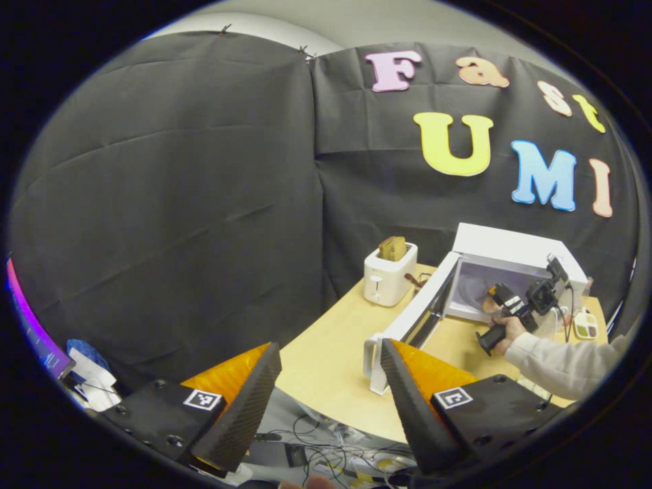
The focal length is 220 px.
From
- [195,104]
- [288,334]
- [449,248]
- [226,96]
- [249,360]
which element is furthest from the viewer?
[288,334]

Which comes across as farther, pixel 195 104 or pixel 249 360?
pixel 195 104

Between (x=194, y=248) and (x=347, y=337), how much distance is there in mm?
623

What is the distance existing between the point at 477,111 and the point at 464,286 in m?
0.887

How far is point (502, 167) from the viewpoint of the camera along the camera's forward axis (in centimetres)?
67.0

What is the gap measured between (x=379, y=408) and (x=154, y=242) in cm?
84.3

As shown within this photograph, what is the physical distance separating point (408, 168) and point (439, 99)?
0.455m

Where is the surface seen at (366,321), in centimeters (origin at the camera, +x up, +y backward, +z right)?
(-28.4, -65.4, 13.0)

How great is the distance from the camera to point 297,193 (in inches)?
40.02

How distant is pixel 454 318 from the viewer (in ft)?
1.889

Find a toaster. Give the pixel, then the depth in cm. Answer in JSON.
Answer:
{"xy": [389, 275], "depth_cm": 67.1}

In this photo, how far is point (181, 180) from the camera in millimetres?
606

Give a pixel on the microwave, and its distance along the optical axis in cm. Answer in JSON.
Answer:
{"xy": [509, 261], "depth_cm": 41.2}

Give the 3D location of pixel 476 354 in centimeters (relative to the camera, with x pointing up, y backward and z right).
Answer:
(-34.4, -41.7, 41.5)

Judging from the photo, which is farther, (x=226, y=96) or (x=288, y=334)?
(x=288, y=334)

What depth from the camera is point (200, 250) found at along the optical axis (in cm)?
70.0

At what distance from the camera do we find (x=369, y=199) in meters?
1.038

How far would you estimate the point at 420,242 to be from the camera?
3.274 ft

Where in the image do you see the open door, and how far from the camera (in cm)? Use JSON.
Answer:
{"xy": [418, 319], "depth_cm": 31.5}

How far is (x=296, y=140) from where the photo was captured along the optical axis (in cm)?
96.0
